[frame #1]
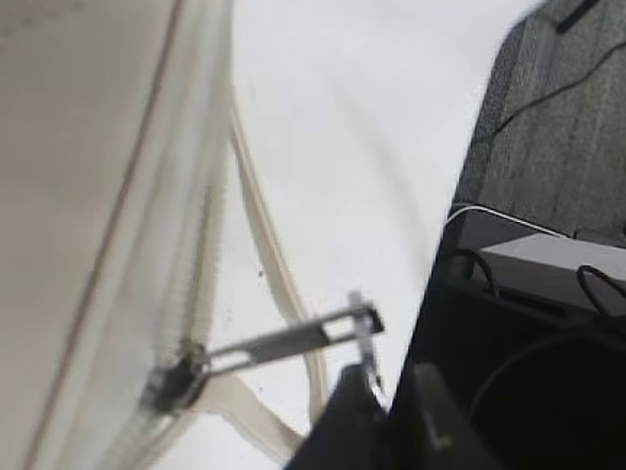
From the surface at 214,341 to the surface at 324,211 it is 2.3 inches.
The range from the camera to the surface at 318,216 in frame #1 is 10.2 inches.
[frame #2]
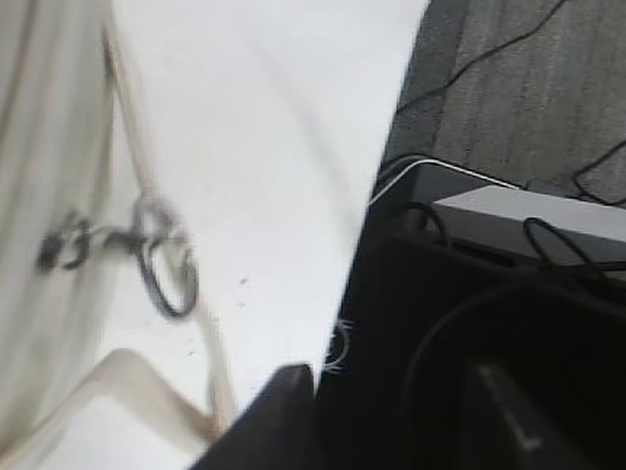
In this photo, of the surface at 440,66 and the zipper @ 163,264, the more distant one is the surface at 440,66.
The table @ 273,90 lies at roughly 10.2 inches from the camera.
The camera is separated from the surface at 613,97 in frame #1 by 48.6 inches.
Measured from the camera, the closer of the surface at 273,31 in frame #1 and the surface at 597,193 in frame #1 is the surface at 273,31 in frame #1.
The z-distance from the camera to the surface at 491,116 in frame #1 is 47.3 inches.
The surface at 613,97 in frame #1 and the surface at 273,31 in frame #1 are 44.4 inches apart.
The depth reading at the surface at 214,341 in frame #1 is 9.8 inches.
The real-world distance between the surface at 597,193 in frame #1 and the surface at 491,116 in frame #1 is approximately 9.1 inches.
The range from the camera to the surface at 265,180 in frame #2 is 10.1 inches.
